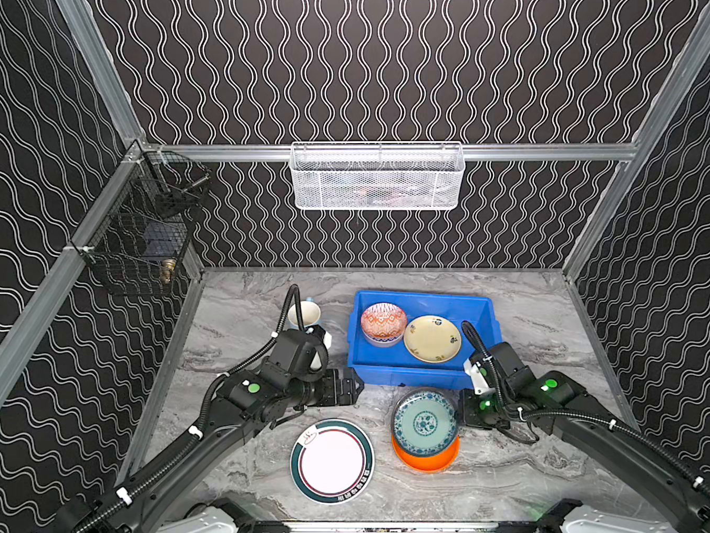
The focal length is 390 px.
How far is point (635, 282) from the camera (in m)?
0.965
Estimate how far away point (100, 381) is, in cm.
81.0
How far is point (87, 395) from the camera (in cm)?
77.7
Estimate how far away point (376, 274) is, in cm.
121.7
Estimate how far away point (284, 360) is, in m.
0.588
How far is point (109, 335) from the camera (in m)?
0.852
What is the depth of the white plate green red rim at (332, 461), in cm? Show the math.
Edge pixels: (294, 480), (370, 442)
True size ≈ 17.9 cm
Size in the image = √((370 - 294)² + (480 - 442)²) = 85 px
Depth = focal length · true size / size in the image = 390 · 17.9 / 85 = 82.1 cm
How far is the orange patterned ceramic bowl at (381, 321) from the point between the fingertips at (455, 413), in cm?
33.0
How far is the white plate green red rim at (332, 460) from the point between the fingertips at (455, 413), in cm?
28.4
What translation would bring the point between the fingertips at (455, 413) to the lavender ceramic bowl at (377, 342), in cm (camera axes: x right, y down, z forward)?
-15.6, -13.2, 16.8
